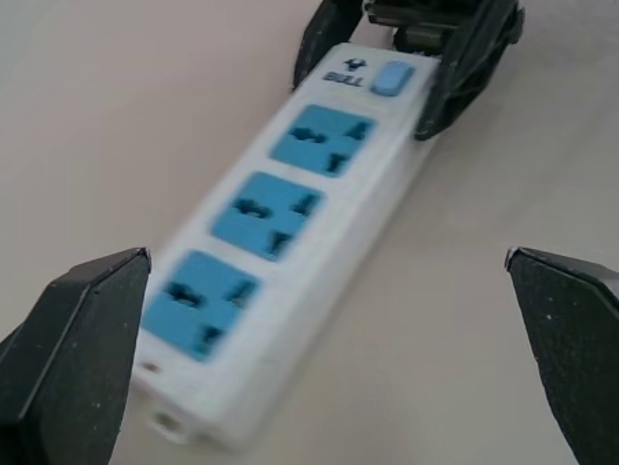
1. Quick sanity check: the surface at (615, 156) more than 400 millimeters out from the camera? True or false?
false
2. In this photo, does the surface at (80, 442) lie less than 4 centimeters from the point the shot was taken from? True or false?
false
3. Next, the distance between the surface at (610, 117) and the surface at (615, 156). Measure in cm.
approx. 2.4 centimeters
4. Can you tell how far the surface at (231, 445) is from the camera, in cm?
approx. 17.6 centimeters
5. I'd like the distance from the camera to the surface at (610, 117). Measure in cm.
approx. 24.9 centimeters
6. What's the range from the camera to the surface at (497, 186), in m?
approx. 0.234 meters
